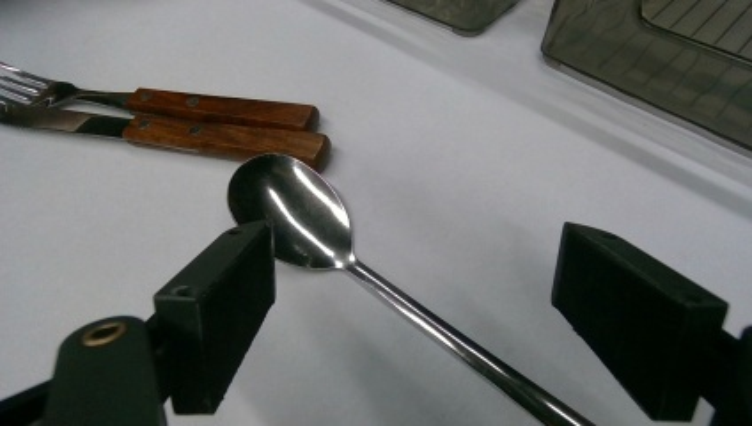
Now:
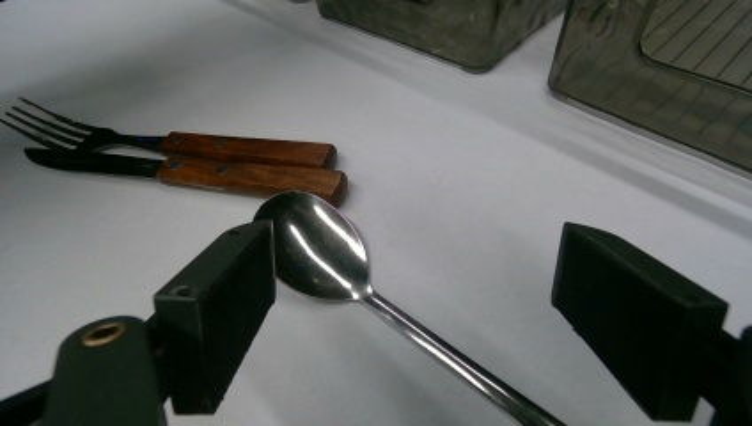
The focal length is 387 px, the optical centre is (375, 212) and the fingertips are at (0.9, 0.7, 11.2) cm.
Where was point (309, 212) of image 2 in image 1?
[290, 176]
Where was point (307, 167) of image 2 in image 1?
[288, 130]
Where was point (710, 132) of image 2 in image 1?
[702, 103]
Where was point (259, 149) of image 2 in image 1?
[236, 110]
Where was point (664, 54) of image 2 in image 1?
[664, 17]
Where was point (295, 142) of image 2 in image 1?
[275, 103]
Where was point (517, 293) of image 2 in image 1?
[506, 264]
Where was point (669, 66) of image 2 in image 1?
[668, 31]
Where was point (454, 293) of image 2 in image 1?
[441, 263]
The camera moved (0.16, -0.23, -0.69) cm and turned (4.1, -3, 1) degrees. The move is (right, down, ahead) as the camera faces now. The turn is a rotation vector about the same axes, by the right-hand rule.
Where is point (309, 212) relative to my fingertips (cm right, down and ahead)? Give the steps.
Same point in image 1: (290, 176)
Lens distortion: small
Corrected for the turn = (290, 176) rotated by (-4.1, 3, -1) degrees = (311, 205)
Parallax in y = 205 - 212 = -7 px, too small to triangulate
Depth ~ 15.0 cm
Right of the camera = (x - centre x) * depth / focal length = (309 - 375) * 15.0 / 387 = -2.6 cm
Down from the camera = (y - centre y) * depth / focal length = (212 - 212) * 15.0 / 387 = 0.0 cm
From the fingertips = (right, down, depth) - fingertips = (-2.6, 0.0, 15.0) - (0.9, 0.7, 11.2) = (-3.5, -0.7, 3.8) cm
Between the fingers? no
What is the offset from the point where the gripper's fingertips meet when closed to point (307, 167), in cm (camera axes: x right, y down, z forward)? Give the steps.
Same point in image 1: (288, 130)
Lens distortion: small
Corrected for the turn = (288, 130) rotated by (-4.1, 3, -1) degrees = (309, 161)
Parallax in y = 161 - 167 = -6 px, too small to triangulate
Depth ~ 17.7 cm
Right of the camera = (x - centre x) * depth / focal length = (307 - 375) * 17.7 / 387 = -3.1 cm
Down from the camera = (y - centre y) * depth / focal length = (167 - 212) * 17.7 / 387 = -2.1 cm
From the fingertips = (right, down, depth) - fingertips = (-3.1, -2.1, 17.7) - (0.9, 0.7, 11.2) = (-4.0, -2.8, 6.5) cm
Between the fingers? no
